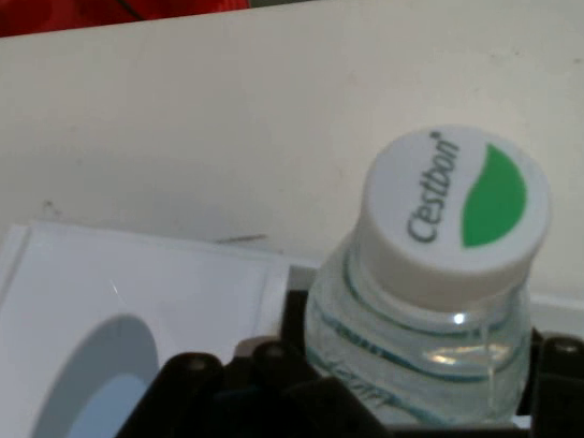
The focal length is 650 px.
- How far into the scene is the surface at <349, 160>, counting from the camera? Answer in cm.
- roughly 35.4 cm
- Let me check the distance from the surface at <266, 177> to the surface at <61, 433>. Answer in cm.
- roughly 16.6 cm
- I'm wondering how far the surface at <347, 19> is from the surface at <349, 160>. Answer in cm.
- roughly 10.6 cm
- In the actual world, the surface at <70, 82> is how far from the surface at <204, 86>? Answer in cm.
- roughly 8.1 cm
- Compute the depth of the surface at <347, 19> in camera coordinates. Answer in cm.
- roughly 40.6 cm
